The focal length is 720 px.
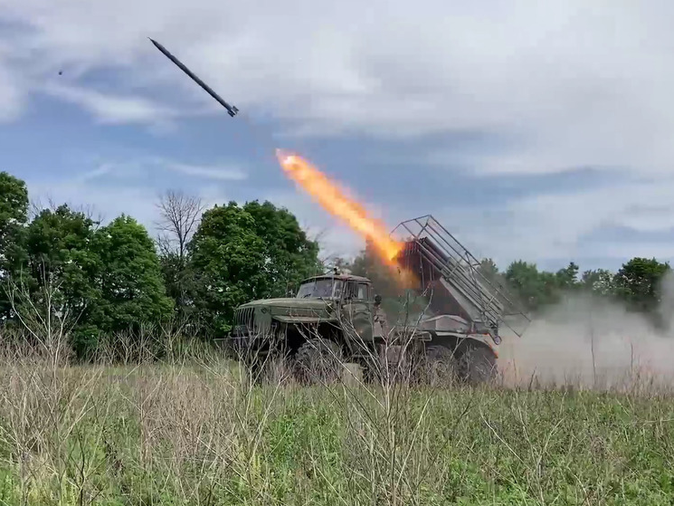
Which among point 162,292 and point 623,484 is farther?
point 162,292

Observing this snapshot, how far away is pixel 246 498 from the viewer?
610 centimetres

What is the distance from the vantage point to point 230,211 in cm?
3868

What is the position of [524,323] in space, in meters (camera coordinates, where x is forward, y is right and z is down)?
(17.33, 4.48, 1.69)

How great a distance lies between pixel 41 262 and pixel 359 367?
891 inches

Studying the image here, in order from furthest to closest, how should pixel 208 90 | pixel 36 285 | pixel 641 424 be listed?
pixel 36 285, pixel 208 90, pixel 641 424

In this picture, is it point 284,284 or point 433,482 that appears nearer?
point 433,482

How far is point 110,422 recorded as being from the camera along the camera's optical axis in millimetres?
9029

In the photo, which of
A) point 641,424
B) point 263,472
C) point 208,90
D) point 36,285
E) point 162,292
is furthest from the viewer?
point 162,292

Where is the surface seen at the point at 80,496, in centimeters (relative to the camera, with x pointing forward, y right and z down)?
(550, -195, 185)

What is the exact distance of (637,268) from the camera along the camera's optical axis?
44512 millimetres

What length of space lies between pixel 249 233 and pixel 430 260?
22.0 meters

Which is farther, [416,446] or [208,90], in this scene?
[208,90]

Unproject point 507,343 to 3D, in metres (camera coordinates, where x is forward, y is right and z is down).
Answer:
(17.32, 4.09, 2.16)

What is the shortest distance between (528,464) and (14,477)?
16.5ft

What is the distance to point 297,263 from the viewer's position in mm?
36780

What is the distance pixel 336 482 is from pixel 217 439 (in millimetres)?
1250

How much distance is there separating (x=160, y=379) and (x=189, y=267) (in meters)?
30.2

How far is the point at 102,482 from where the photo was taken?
7116mm

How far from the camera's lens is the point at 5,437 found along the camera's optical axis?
8.70 meters

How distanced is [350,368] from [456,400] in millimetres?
3181

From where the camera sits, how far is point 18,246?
3066 cm

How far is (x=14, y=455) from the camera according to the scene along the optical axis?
8045 millimetres
